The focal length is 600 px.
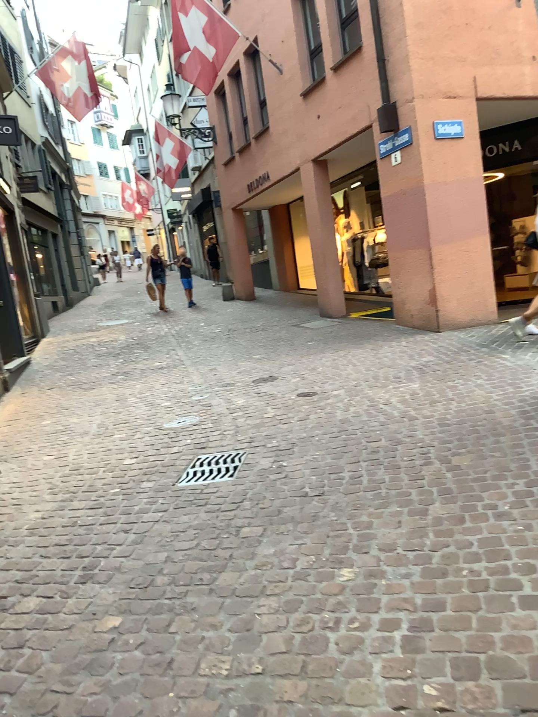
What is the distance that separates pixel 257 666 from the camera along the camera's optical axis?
193 cm

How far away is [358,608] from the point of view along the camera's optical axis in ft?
6.98

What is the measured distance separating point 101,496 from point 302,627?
1908mm

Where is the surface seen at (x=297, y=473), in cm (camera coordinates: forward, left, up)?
(351, -17, -72)

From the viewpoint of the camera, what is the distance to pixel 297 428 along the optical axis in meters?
4.39

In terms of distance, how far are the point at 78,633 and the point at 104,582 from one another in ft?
1.10

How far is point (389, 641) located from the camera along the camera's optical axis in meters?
1.93

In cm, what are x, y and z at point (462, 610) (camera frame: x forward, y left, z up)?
(202, -66, -88)

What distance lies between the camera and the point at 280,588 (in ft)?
7.65

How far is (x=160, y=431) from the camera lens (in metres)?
4.80

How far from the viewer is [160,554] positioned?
2775 millimetres

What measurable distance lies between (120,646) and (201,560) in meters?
0.57

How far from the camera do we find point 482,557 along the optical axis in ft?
7.58

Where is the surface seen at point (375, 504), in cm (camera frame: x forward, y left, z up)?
(293, -53, -75)

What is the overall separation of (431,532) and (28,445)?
11.4 feet

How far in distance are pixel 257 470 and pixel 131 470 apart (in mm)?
910

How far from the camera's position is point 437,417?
4.14m
